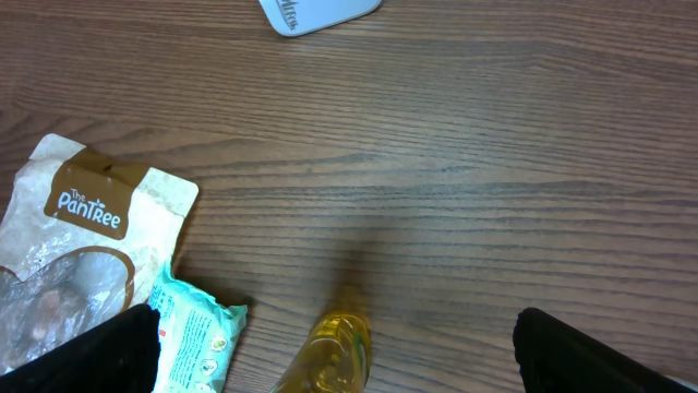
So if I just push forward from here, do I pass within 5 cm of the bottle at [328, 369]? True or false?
false
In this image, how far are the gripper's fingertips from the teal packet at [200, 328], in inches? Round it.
roughly 7 in
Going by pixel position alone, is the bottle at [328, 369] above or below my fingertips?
below
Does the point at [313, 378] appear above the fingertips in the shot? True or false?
false
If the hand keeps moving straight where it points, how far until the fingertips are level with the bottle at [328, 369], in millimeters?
roughly 52 mm
